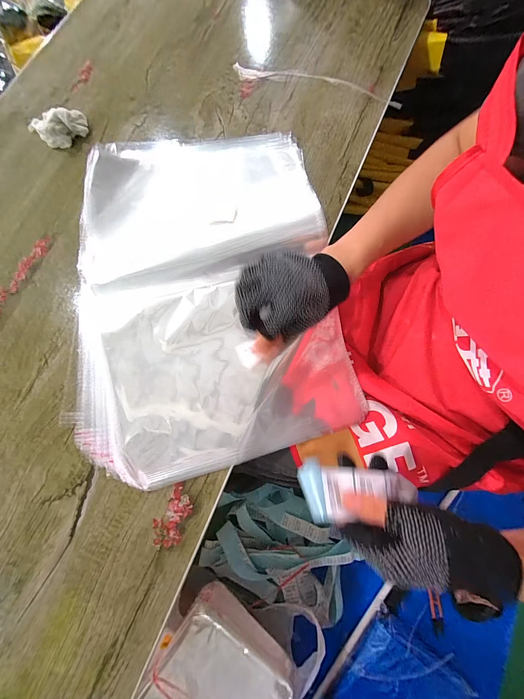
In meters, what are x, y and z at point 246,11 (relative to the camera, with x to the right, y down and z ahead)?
(-0.029, -0.627, 0.500)

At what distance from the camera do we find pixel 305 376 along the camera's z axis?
0.346m

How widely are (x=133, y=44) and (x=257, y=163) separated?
33.7 cm

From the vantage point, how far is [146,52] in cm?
45.9

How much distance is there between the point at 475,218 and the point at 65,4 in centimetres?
125.8

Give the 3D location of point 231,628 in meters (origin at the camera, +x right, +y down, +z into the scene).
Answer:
(-0.059, 0.553, 0.532)

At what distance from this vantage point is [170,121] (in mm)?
417

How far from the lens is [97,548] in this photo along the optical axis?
29.3 centimetres

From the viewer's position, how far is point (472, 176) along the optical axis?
21.0 cm

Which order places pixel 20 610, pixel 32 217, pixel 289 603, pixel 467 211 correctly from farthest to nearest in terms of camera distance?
pixel 289 603
pixel 32 217
pixel 20 610
pixel 467 211

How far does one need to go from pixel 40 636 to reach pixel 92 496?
13.7 centimetres

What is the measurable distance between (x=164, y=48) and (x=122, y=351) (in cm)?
53.7

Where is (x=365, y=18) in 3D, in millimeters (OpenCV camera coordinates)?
(179, -576, 468)

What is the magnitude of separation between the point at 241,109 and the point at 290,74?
0.104m

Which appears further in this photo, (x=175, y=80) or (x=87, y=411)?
(x=175, y=80)

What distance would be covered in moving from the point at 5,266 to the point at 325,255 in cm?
43.3

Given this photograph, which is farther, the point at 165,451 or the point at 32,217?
the point at 32,217

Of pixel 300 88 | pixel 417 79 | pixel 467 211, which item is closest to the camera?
pixel 467 211

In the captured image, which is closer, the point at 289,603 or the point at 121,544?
the point at 121,544

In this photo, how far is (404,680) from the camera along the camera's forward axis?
58.6 cm

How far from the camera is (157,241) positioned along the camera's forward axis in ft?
1.205

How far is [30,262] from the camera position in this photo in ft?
1.232

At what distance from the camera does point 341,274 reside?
291mm
